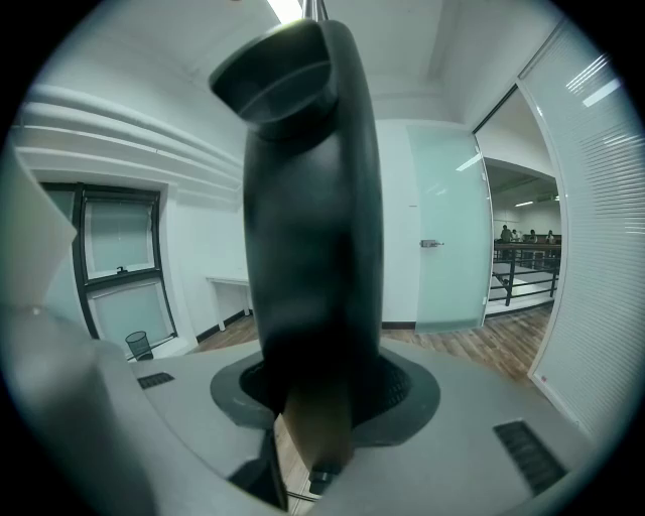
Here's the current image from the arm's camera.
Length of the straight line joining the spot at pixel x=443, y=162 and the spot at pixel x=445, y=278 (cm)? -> 126 cm
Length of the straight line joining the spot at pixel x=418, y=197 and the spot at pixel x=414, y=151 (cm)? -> 53 cm
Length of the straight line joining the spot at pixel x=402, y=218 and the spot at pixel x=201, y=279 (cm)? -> 241 cm
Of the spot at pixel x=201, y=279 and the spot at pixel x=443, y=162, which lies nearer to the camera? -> The spot at pixel x=443, y=162
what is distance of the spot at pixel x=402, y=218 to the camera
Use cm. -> 146 cm
